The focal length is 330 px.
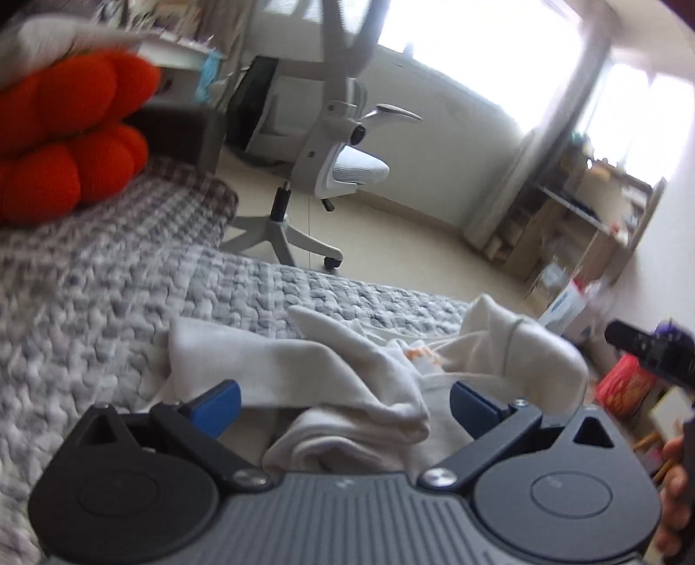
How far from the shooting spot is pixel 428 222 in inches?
93.26

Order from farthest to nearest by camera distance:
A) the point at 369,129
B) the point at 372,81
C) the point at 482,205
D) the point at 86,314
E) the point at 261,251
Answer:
1. the point at 482,205
2. the point at 372,81
3. the point at 261,251
4. the point at 369,129
5. the point at 86,314

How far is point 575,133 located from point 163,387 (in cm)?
296.6

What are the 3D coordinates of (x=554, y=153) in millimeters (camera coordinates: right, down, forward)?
(1676, -1217, 1976)

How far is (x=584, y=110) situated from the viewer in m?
1.685

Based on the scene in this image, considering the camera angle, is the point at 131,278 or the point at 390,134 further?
the point at 390,134

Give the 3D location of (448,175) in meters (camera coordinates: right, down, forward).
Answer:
(0.769, -0.966, 2.184)

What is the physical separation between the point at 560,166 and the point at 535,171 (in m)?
0.342

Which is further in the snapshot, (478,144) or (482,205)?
(482,205)

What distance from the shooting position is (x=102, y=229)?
34.3cm

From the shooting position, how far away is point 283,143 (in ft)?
2.338

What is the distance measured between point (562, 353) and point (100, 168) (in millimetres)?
593

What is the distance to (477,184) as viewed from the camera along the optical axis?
2226mm

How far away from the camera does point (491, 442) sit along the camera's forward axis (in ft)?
0.241

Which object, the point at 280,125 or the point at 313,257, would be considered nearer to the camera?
the point at 280,125

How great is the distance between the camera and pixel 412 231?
2.138 m

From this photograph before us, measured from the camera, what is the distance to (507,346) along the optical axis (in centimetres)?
23.9

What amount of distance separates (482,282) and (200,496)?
205.2 cm

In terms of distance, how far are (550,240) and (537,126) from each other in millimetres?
866

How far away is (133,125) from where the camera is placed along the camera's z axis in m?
0.486

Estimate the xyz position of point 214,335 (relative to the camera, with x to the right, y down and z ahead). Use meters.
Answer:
(-0.098, 0.022, 0.231)

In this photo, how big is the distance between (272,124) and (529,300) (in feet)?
6.272

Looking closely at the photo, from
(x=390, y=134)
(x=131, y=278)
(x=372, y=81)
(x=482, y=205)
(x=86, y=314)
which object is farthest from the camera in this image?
(x=482, y=205)
